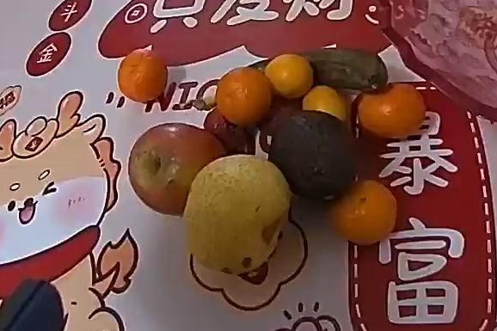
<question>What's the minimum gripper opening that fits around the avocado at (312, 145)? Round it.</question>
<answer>0.05 m.</answer>
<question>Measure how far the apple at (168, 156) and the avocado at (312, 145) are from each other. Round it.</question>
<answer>0.09 m.</answer>
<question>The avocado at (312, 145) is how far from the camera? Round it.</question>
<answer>0.31 m.</answer>
